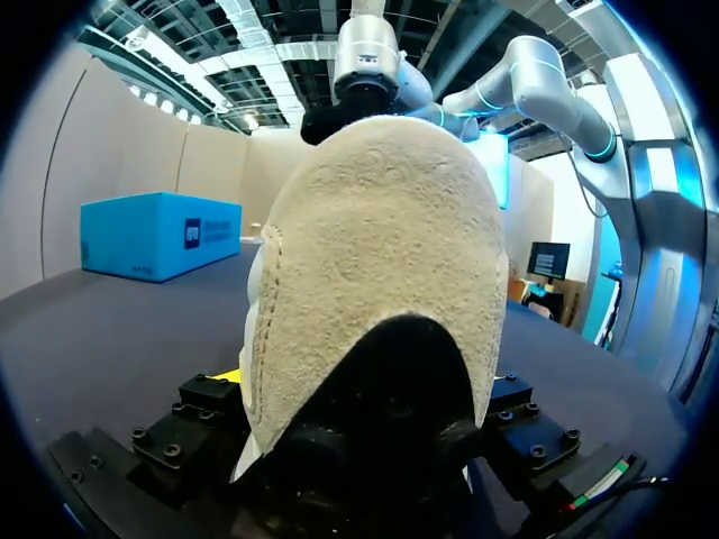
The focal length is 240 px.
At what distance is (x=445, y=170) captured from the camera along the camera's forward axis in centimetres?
6.3

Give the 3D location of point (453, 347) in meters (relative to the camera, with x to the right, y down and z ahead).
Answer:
(0.025, 0.019, 0.058)

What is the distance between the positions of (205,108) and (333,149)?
6372 mm

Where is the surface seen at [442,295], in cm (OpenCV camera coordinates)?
(2.3, 0.6, 6.1)

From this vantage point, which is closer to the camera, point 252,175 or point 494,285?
point 494,285

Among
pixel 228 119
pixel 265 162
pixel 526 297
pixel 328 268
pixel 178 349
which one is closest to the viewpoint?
pixel 328 268

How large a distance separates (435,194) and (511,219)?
2539 mm

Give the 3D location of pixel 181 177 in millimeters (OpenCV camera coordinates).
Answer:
(-1762, -970, 1746)

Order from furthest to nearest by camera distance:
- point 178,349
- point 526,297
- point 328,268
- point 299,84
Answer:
point 299,84 > point 526,297 > point 178,349 > point 328,268

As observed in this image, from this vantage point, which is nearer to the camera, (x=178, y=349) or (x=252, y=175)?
(x=178, y=349)

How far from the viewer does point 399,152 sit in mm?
62

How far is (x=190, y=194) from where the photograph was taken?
6.189ft

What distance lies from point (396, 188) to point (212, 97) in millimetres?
6097

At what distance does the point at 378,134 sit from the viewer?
62 millimetres

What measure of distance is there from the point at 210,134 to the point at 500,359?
111.52 inches

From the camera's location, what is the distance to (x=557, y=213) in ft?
6.886

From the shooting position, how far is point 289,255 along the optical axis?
6.2 cm

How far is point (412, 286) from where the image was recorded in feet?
0.197

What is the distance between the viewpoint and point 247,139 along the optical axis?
2.211m

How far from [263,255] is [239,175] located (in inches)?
110.65

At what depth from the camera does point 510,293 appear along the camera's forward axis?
58.50 inches

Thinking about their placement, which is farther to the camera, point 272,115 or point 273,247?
point 272,115

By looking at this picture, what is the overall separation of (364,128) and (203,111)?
6374 millimetres
